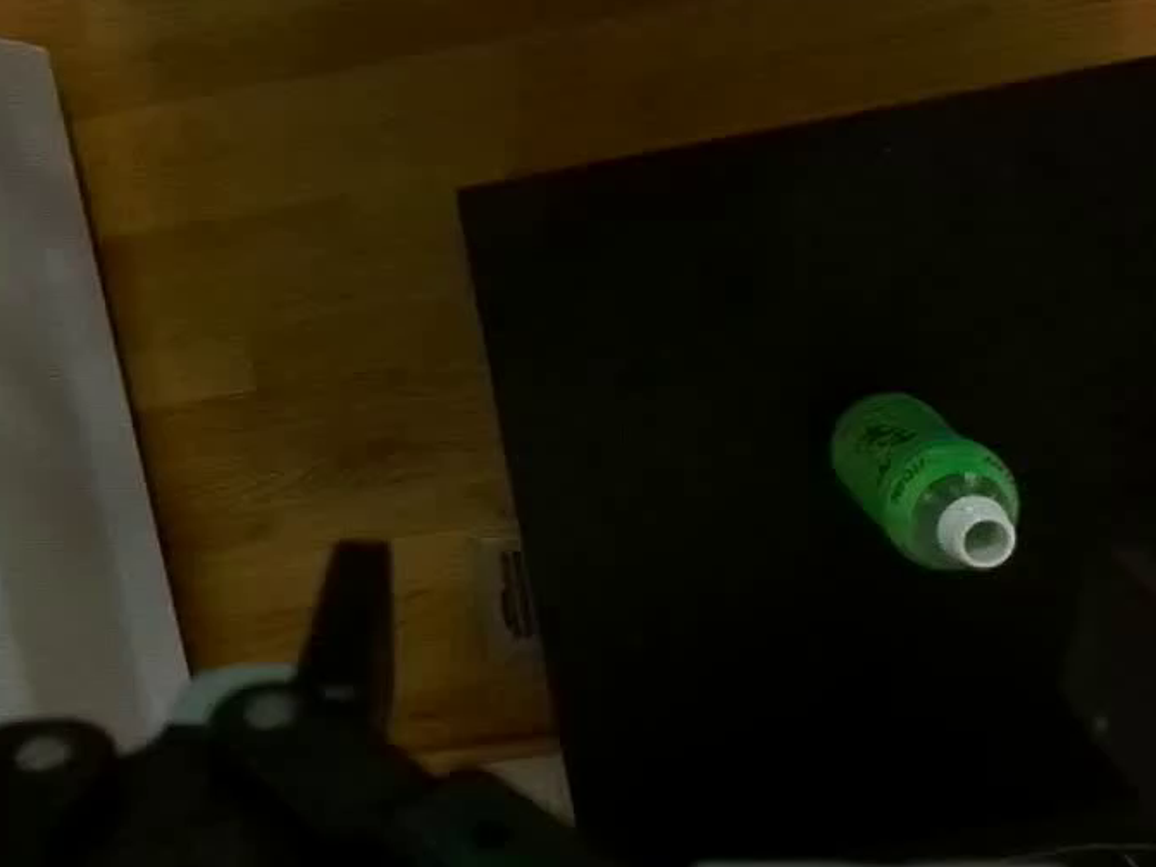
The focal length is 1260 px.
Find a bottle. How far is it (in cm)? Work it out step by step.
Position in the image: (901, 469)
Edge pixels: (888, 539), (962, 435)
Apparent span = sqrt((962 - 888)**2 + (539 - 435)**2) = 128 px
Physical span ~ 6.2 cm
Depth = focal length * physical span / apparent span = 1260 * 6.2 / 128 = 61.0 cm
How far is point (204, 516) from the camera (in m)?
1.30
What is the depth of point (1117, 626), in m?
0.15
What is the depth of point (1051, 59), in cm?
112.7
